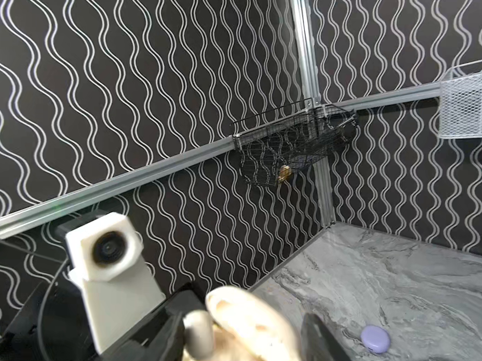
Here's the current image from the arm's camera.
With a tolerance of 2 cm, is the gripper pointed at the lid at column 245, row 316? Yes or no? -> yes
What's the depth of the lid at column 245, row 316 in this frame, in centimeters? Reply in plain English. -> Roughly 10.9 cm.
